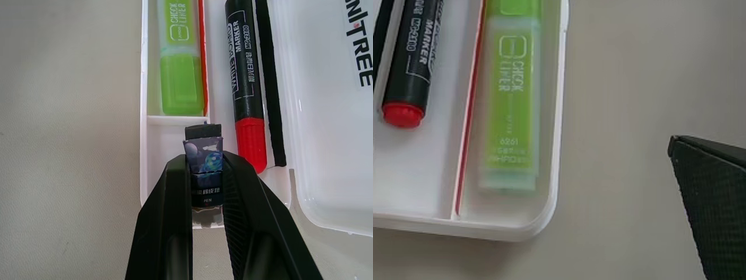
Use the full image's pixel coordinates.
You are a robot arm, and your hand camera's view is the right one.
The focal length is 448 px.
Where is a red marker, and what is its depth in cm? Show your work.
Position in the image: (420, 12)
Opposite edges: (402, 11), (440, 18)
Apparent size = √((440 - 402)² + (18 - 11)²) = 39 px
True size ≈ 1.7 cm
Distance from the camera = focal length × true size / apparent size = 448 × 1.7 / 39 = 19.5 cm
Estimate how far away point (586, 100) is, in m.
0.20
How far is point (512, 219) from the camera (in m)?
0.18
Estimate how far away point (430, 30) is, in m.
0.20
